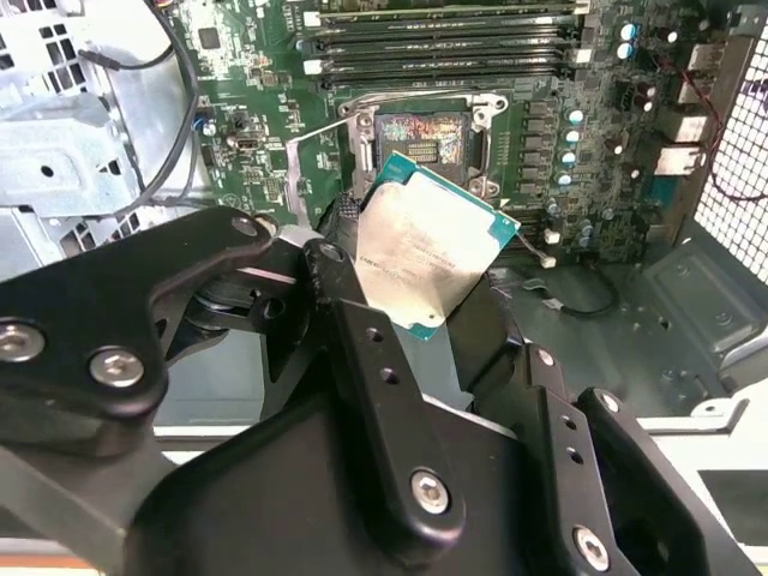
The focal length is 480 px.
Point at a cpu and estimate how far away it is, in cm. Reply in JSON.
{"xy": [426, 247], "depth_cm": 14.2}
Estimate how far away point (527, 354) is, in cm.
11.7
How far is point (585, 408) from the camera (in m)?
0.109
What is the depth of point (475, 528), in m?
0.068
